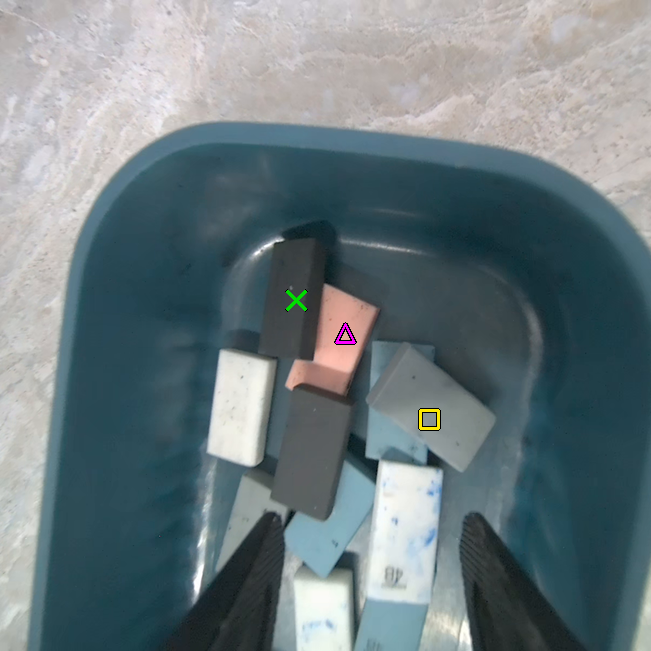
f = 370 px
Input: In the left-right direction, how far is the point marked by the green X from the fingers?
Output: 32 mm to the left
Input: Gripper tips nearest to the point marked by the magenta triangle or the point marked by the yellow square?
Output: the point marked by the yellow square
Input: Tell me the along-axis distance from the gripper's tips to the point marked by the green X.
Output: 71 mm
